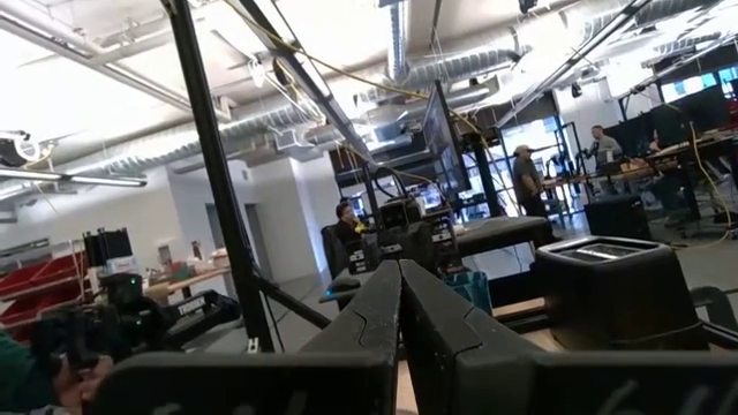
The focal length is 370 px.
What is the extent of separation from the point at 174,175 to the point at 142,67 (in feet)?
6.78

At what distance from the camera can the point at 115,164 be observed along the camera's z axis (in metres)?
4.82

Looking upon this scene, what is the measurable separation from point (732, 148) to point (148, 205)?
6.84 metres

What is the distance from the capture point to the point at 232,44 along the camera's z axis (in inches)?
141.34

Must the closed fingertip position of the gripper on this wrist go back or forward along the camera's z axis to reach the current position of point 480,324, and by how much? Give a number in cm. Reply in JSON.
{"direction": "back", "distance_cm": 4.2}

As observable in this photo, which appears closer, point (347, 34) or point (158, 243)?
point (347, 34)

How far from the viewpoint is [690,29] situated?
4846 mm

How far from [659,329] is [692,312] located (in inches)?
1.79

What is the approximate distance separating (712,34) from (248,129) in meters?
6.12

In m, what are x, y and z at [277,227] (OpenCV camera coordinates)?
(-1.394, 0.282, 5.899)

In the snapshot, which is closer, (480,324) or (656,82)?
(480,324)

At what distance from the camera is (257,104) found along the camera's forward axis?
193.70 inches

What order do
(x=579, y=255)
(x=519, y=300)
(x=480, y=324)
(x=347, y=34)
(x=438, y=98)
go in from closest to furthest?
(x=480, y=324), (x=579, y=255), (x=438, y=98), (x=519, y=300), (x=347, y=34)

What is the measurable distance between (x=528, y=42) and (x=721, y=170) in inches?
97.85

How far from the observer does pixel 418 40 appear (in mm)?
4447

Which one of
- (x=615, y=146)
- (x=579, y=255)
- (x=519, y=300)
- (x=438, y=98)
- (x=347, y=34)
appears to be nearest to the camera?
(x=579, y=255)

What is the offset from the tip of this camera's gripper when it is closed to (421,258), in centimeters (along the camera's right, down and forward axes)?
(7.6, 5.8, 47.2)

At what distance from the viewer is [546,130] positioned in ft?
17.93

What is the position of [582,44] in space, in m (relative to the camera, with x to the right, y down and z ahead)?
(2.672, -2.035, 4.547)

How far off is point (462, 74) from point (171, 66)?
11.442ft

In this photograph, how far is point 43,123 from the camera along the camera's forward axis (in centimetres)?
399.7

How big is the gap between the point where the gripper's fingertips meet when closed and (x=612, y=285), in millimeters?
484

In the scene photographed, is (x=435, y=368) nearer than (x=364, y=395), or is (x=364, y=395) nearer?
(x=364, y=395)

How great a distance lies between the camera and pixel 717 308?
1.902ft

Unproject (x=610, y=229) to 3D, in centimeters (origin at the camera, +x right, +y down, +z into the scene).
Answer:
(292.8, 24.2, 442.6)

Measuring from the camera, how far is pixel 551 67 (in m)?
5.01

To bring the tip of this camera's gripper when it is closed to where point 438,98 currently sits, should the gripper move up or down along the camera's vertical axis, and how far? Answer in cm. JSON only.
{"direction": "up", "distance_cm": 40.3}
